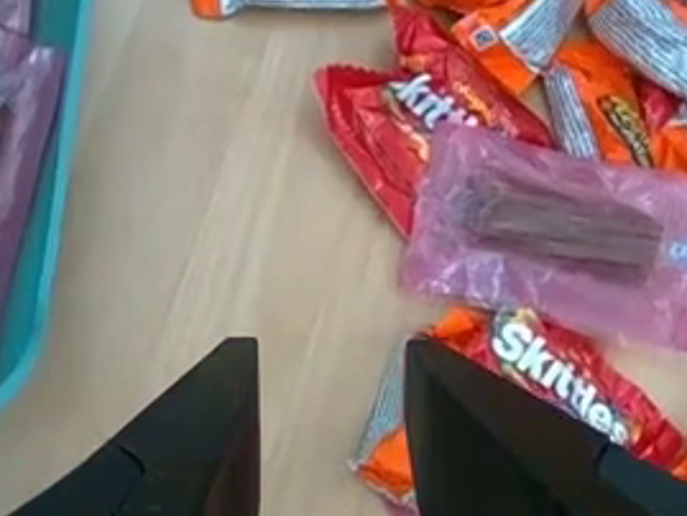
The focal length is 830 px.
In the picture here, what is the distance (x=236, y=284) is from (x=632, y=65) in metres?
0.174

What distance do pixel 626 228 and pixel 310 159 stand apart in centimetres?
11.2

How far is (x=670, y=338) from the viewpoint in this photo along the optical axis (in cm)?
29.8

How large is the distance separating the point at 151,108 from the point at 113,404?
102 mm

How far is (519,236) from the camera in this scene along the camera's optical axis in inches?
11.61

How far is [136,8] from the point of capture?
0.289m

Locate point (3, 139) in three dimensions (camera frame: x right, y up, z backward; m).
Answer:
(-0.108, 0.038, -0.253)

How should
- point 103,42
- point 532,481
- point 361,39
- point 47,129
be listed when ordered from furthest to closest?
1. point 361,39
2. point 103,42
3. point 47,129
4. point 532,481

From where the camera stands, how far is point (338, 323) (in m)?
0.285

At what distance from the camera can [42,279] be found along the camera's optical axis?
0.695 ft

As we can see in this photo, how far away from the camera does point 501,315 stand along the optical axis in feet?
0.943

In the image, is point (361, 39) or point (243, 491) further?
point (361, 39)

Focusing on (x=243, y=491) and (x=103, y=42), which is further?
(x=103, y=42)

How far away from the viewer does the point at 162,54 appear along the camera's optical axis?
0.288 meters

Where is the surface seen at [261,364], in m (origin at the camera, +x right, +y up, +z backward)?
(-0.028, -0.035, -0.277)

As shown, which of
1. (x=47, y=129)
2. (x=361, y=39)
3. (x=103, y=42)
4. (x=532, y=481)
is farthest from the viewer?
(x=361, y=39)

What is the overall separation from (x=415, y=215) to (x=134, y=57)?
113 mm

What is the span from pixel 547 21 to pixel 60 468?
0.230m

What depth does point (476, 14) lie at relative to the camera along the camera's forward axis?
300 millimetres

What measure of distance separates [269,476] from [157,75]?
0.468 ft

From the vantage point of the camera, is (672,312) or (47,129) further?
(672,312)

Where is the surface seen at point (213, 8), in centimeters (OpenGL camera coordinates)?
(-4.7, 9.0, -29.2)

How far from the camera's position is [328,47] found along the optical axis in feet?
0.996
